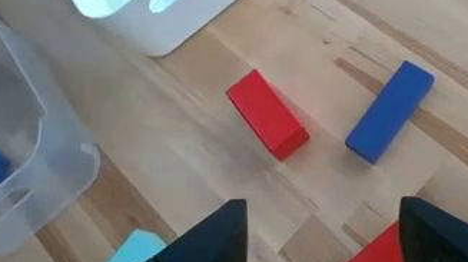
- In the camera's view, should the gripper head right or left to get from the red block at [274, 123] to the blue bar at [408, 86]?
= right
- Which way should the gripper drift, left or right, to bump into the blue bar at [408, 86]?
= right
